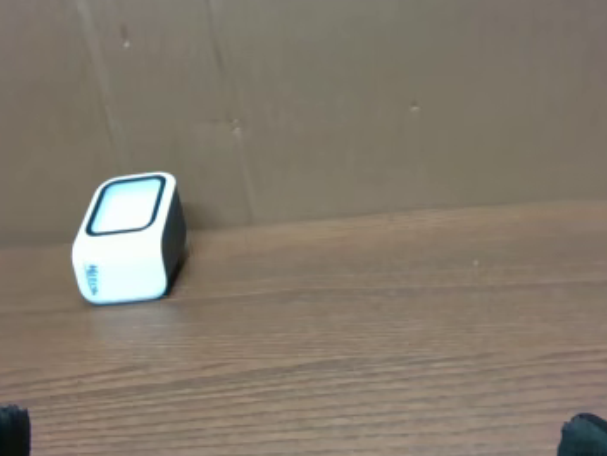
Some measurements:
Input: The spot at pixel 76,69 or the spot at pixel 140,311: which one is farther away from the camera?
Output: Of the spot at pixel 76,69 and the spot at pixel 140,311, the camera is farther from the spot at pixel 76,69.
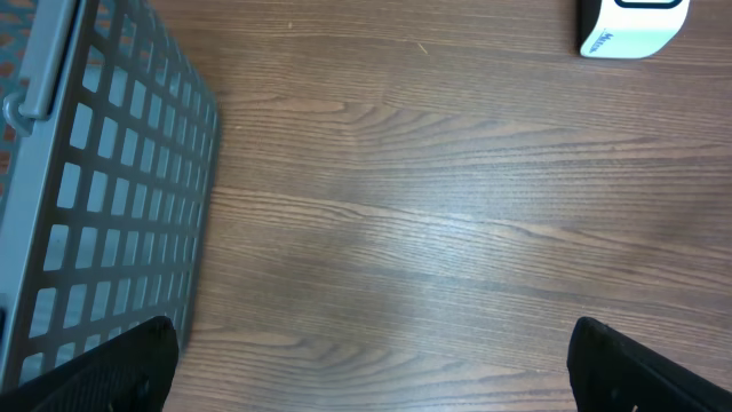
Input: The spot at pixel 532,47 or the spot at pixel 21,207: which one is farther away from the camera?
Output: Of the spot at pixel 532,47 and the spot at pixel 21,207, the camera is farther from the spot at pixel 532,47.
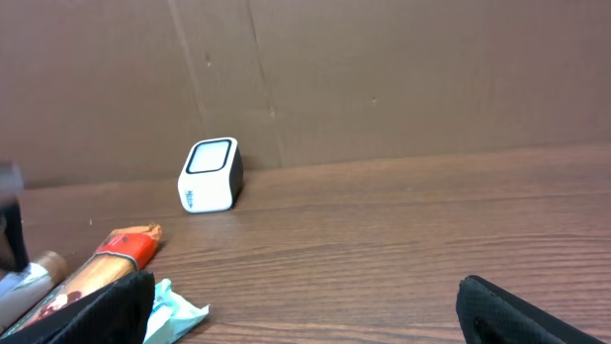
Input: The spot at pixel 462,215 or the spot at pixel 229,58: which one is farther away from the camera?
Output: Of the spot at pixel 462,215 and the spot at pixel 229,58, the camera is farther from the spot at pixel 229,58.
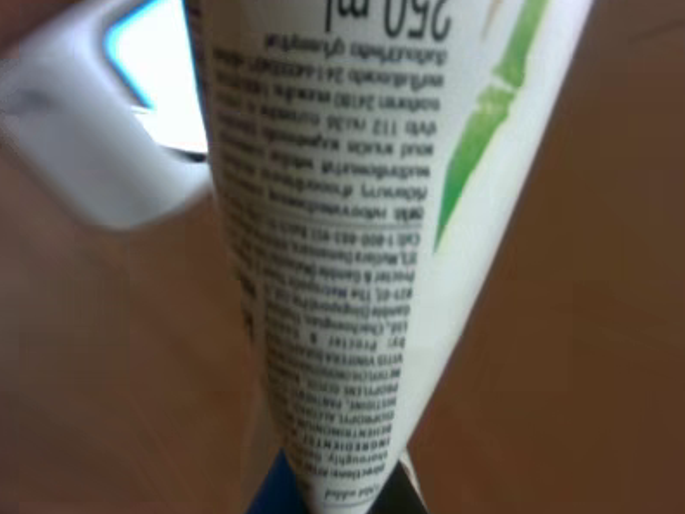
Input: The spot at pixel 656,416 or the spot at pixel 111,440: which one is farther away from the camera?
Output: Of the spot at pixel 656,416 and the spot at pixel 111,440, the camera is farther from the spot at pixel 656,416.
